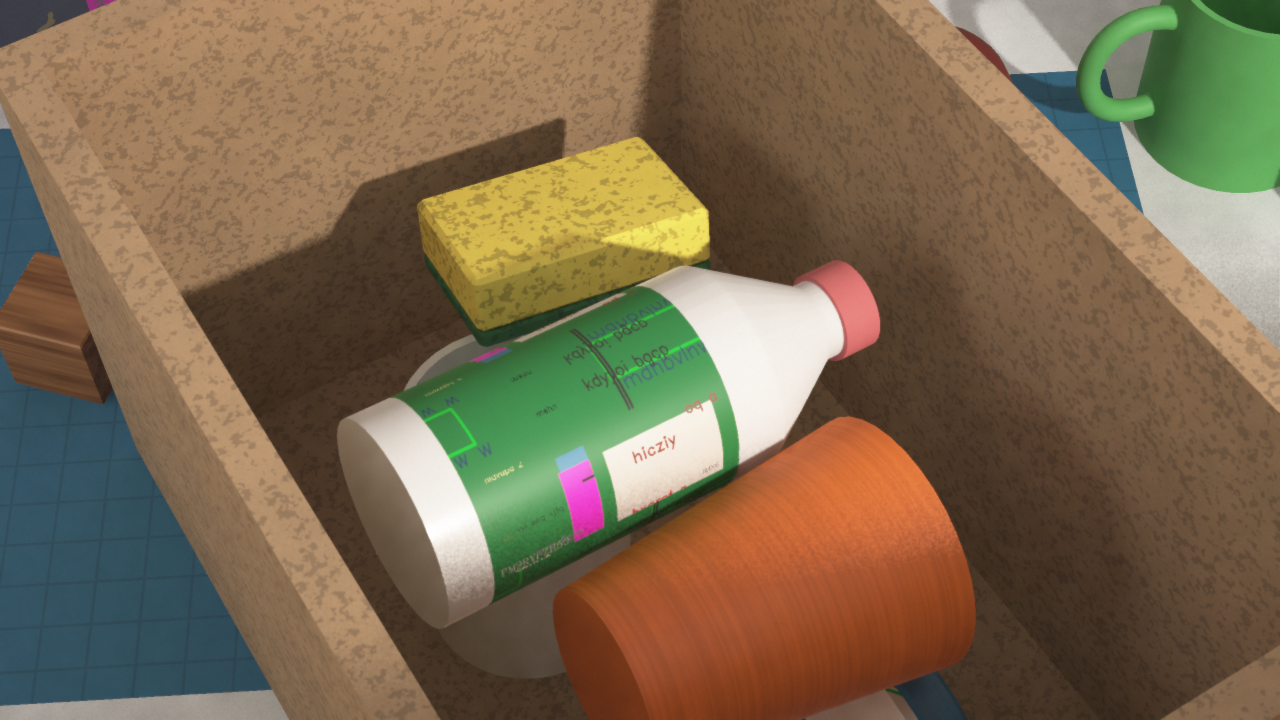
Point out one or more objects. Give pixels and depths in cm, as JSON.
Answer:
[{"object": "bottle", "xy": [591, 428], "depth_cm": 58.8}, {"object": "sponge", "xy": [560, 237], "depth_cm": 68.8}]

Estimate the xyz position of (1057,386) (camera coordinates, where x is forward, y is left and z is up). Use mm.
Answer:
(645, -132, -8)

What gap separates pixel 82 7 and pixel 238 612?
0.35 metres

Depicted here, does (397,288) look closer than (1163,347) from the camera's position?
No

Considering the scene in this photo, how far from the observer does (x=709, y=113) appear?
2.610 feet

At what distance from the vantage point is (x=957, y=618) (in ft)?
1.96

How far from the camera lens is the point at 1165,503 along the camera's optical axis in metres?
0.62

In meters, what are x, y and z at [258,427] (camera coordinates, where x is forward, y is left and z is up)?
(0.546, 0.102, -0.018)

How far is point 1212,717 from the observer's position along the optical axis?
49.1cm

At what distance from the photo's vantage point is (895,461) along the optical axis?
0.60 metres

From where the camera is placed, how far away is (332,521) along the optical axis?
2.569ft

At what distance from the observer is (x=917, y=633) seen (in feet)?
1.95

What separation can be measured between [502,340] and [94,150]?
0.482 feet

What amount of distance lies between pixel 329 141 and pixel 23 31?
10.39 inches

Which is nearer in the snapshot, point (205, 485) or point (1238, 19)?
point (205, 485)

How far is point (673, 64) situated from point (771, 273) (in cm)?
9.1

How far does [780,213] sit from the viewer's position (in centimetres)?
77.8

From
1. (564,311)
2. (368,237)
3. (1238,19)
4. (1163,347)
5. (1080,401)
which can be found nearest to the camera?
(1163,347)
